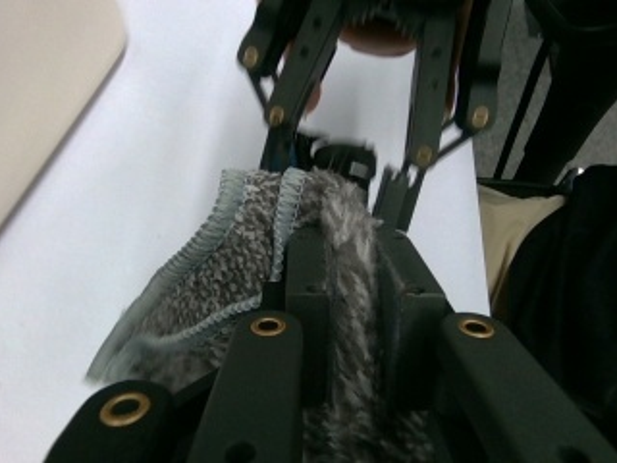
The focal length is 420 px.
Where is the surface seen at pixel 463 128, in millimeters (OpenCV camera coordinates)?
(54, -36, 145)

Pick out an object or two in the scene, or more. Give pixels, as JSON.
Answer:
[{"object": "grey fuzzy cloth", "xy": [228, 280]}]

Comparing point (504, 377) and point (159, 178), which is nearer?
point (504, 377)

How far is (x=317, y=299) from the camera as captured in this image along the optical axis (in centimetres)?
7.5

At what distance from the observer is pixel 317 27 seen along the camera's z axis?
0.145 meters

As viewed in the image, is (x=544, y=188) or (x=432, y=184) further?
(x=544, y=188)

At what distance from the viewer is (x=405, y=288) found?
76 mm

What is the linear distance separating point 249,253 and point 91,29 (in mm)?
254

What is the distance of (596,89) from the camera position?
1.325 ft

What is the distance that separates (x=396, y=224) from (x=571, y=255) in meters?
0.271

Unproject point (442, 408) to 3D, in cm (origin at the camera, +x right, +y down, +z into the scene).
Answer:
(2.3, 3.0, 7.1)

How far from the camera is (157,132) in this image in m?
0.298

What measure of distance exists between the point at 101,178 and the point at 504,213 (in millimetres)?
346

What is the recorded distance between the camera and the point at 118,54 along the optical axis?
0.316 meters

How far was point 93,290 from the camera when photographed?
253mm

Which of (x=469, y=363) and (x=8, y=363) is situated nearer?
(x=469, y=363)

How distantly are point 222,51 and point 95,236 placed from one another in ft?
0.564

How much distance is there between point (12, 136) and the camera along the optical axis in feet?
0.803
